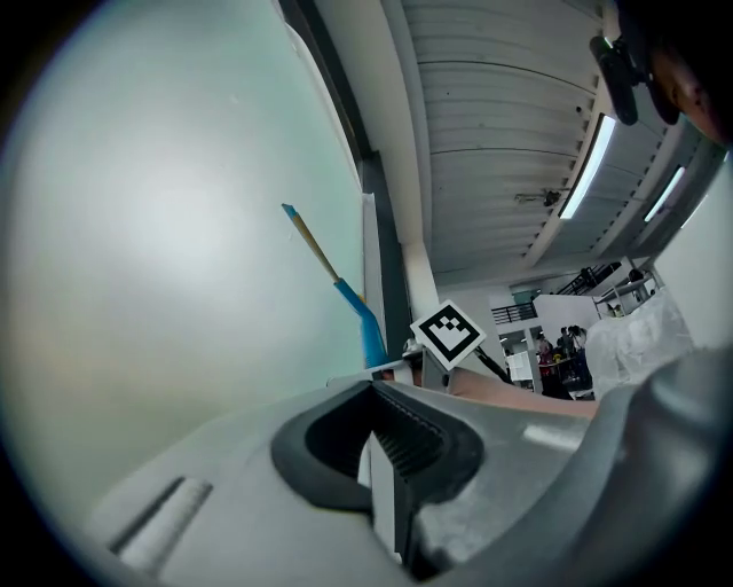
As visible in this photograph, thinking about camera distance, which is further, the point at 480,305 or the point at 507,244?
the point at 507,244

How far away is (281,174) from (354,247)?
0.29 metres

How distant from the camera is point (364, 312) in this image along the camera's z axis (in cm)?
25.7

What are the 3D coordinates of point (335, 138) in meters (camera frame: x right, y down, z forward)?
(-0.102, -0.489, 0.425)

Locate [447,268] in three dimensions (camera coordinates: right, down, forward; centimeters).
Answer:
(130.1, -43.1, 267.9)

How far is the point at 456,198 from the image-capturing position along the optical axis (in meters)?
1.54

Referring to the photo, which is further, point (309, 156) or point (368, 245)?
point (368, 245)

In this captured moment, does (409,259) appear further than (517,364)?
No

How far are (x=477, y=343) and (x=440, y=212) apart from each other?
6.355ft

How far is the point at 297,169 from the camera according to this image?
219 millimetres

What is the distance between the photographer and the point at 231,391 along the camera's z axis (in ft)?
0.31

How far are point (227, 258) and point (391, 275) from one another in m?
0.45

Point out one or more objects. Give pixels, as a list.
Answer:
- squeegee (344, 294)

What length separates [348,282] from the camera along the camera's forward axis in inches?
14.89

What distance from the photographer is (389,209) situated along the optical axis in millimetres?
688

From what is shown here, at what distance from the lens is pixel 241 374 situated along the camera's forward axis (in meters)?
0.11

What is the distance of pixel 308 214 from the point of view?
0.25 meters

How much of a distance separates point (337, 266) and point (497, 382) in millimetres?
309
